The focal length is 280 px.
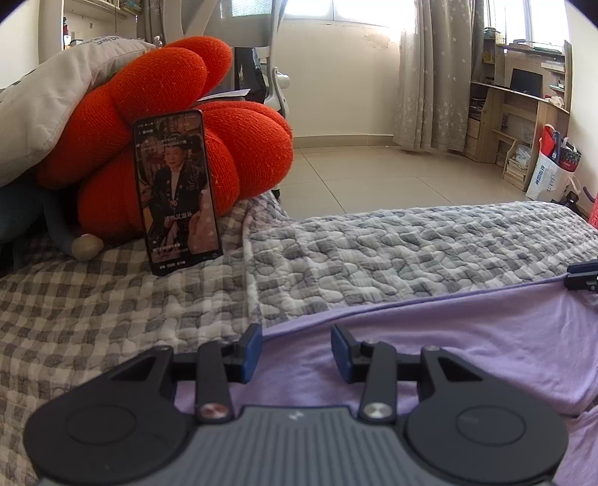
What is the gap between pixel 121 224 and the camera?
28.5 centimetres

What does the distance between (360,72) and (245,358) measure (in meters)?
2.316

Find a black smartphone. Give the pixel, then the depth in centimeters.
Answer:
(176, 191), 25.2 centimeters

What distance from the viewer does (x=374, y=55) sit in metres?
1.685

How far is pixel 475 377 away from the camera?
0.067 meters

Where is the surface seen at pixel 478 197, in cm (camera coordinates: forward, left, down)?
(135.2, -107.2, -39.0)

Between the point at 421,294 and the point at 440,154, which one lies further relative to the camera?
the point at 440,154

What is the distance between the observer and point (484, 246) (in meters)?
0.262

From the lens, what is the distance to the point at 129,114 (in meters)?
0.248

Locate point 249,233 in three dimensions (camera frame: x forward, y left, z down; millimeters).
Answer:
(304, 50, -33)

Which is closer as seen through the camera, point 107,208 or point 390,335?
point 390,335

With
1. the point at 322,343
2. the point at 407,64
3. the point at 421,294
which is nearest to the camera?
the point at 322,343

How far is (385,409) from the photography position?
6.2 centimetres

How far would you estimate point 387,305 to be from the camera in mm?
190

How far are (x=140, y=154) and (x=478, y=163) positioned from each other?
2.505 metres

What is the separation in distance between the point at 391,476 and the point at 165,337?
7.92 inches

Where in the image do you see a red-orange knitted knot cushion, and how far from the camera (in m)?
[163, 78], 0.242 m

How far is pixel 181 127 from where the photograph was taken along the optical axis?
244 mm

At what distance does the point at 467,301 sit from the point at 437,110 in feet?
7.433
